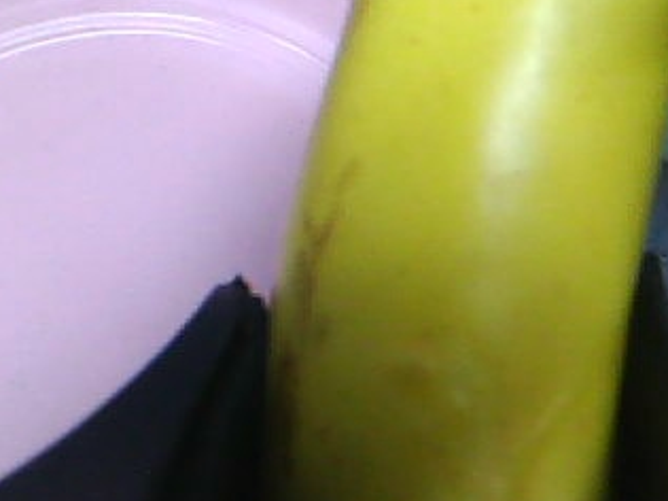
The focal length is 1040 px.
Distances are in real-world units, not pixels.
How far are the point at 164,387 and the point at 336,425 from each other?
0.052 ft

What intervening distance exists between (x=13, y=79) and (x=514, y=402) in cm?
22.3

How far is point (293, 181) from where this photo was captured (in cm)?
28.2

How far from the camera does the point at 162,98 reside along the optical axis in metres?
0.287

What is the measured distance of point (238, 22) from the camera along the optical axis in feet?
0.949

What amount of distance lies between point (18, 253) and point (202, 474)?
0.191 m

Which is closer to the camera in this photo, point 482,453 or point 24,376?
point 482,453

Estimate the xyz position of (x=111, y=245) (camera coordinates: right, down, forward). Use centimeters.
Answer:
(-5.6, -0.2, 27.5)

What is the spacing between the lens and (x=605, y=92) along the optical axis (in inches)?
3.77

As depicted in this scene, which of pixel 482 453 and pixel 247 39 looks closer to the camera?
pixel 482 453

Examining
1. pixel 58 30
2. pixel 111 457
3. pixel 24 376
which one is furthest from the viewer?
pixel 58 30

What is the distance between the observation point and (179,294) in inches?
10.71

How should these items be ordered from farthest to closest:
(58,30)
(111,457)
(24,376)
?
(58,30) → (24,376) → (111,457)

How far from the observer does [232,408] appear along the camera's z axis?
0.338 feet

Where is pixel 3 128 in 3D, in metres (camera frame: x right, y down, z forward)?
(-0.085, -0.032, 0.281)

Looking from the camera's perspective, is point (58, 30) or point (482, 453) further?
point (58, 30)

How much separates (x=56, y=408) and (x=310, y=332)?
6.90 inches

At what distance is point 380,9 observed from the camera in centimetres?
9.9

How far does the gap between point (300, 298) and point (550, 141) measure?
0.029 m

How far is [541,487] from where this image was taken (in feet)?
0.317

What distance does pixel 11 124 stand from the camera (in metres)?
0.282

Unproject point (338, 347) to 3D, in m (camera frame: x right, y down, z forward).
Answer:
(0.000, 0.009, 0.098)
